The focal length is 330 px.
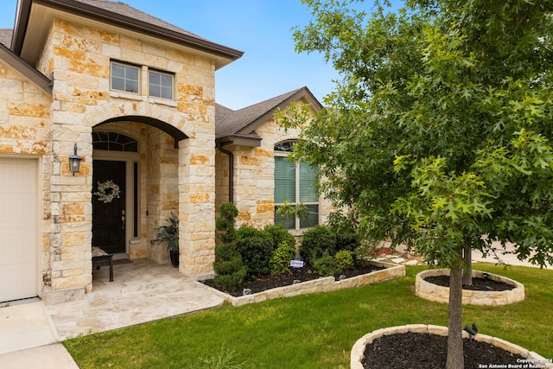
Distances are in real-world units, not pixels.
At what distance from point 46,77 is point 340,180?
528 centimetres

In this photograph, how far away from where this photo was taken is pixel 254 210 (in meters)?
7.97

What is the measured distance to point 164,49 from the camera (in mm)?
6422

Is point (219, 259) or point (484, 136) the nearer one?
point (484, 136)

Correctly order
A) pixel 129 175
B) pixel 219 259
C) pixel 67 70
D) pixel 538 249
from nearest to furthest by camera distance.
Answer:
pixel 538 249 < pixel 67 70 < pixel 219 259 < pixel 129 175

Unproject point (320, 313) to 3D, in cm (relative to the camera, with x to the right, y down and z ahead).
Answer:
(71, 205, 521)

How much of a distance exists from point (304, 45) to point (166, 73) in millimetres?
3805

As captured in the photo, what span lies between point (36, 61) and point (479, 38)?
818 centimetres

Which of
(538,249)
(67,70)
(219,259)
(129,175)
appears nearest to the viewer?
(538,249)

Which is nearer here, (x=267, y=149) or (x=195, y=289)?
(x=195, y=289)

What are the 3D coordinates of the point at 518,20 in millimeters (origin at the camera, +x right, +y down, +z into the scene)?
(1836, -1244, 2484)

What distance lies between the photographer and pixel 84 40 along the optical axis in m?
5.57

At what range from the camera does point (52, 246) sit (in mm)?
5289

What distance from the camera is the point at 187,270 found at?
6719 mm

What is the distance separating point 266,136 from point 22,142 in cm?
487

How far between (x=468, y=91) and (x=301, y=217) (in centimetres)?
210

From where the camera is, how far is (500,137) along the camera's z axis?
2.22m

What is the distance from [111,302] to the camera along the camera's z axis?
537 cm

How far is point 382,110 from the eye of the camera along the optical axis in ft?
9.25

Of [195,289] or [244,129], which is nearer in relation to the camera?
[195,289]

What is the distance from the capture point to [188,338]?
4.25 m

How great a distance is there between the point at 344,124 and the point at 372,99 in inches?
13.1

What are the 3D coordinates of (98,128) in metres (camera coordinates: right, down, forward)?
(-4.18, -1.32, 7.68)
